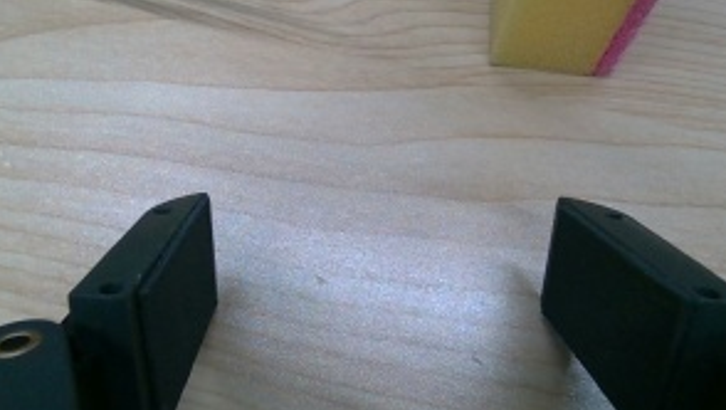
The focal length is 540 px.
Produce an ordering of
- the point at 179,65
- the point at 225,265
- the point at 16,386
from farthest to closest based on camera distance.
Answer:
the point at 179,65, the point at 225,265, the point at 16,386

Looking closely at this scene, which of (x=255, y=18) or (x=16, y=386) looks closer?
(x=16, y=386)

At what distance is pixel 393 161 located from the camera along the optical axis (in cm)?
12.2

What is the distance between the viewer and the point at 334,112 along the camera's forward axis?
12.9cm

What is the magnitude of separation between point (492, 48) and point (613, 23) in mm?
27

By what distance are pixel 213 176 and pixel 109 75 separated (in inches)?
1.65

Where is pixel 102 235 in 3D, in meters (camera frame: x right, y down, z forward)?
(-0.055, 0.006, 0.110)

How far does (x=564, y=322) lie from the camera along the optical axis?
0.314ft

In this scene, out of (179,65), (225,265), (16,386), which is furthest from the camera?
(179,65)

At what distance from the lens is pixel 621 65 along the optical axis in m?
0.140

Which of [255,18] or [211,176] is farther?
[255,18]

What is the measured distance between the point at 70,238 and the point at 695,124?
0.145 m

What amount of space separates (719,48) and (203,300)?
5.70 inches

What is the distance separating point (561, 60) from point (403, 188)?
0.052 m

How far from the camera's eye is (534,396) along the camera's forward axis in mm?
99

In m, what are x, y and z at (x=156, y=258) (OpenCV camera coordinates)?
(-0.027, 0.007, 0.070)

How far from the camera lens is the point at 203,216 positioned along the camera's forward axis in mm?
86

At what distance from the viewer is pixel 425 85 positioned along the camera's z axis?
0.439ft

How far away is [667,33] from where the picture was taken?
0.147 metres

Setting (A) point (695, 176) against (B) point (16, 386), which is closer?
(B) point (16, 386)

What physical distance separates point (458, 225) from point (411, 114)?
0.101 feet

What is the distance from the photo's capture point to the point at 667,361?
0.066 meters

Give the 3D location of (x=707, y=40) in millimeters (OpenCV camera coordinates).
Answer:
(91, -43, 147)
